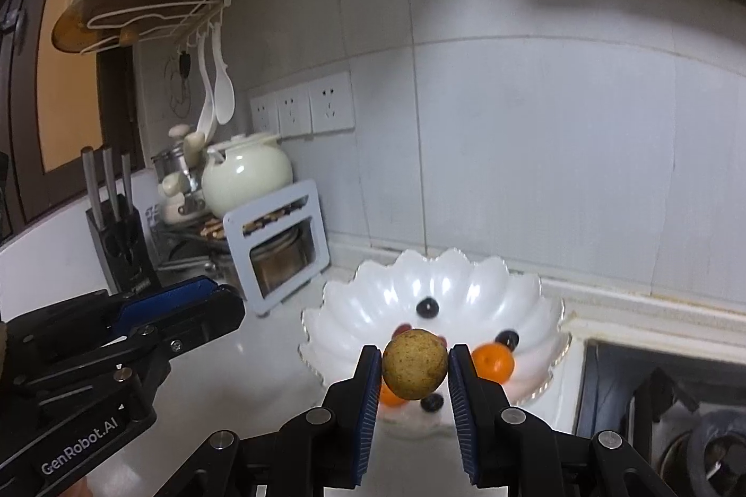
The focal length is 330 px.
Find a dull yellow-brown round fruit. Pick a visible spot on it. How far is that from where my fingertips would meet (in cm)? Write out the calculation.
Where the fingertips would meet: at (416, 356), depth ~ 12.9 cm
Dull yellow-brown round fruit: at (416, 355), depth ~ 11.6 cm
Forward = object depth - fingertip depth = 11.6 - 12.9 = -1.3 cm
Right of the fingertips ~ 0.0 cm
Down from the fingertips ~ -0.4 cm
Total distance = sqrt(forward**2 + right**2 + down**2) = sqrt((-1.3)**2 + 0.0**2 + (-0.4)**2) = 1.4 cm
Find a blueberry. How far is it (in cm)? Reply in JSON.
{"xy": [428, 309], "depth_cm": 42.0}
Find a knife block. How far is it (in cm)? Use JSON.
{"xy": [139, 273], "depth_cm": 43.3}
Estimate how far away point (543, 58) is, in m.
0.303
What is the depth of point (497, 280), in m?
0.424
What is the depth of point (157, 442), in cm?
24.7
